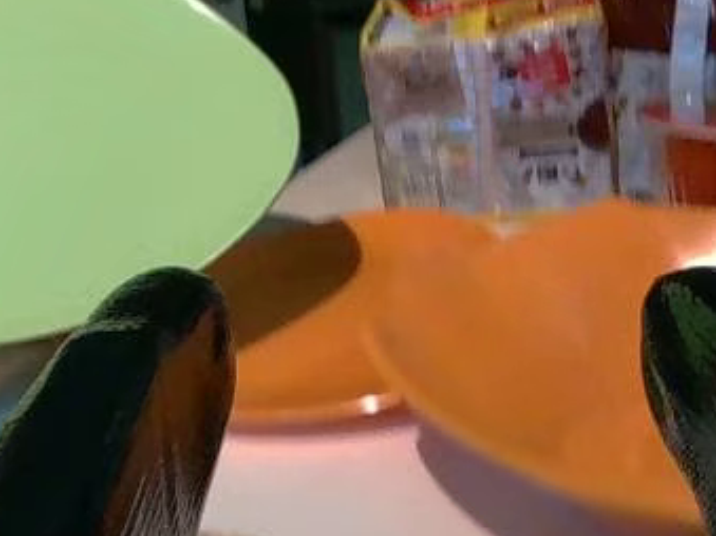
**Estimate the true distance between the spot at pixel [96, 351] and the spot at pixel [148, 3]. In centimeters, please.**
35.6 centimeters

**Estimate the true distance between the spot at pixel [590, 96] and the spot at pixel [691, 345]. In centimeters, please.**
42.1 centimeters

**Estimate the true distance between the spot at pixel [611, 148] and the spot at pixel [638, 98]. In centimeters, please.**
3.3 centimeters

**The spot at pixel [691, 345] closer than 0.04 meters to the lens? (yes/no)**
no

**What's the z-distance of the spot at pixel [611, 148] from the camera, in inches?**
19.6 inches

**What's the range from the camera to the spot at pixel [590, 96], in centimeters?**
48.2 centimeters

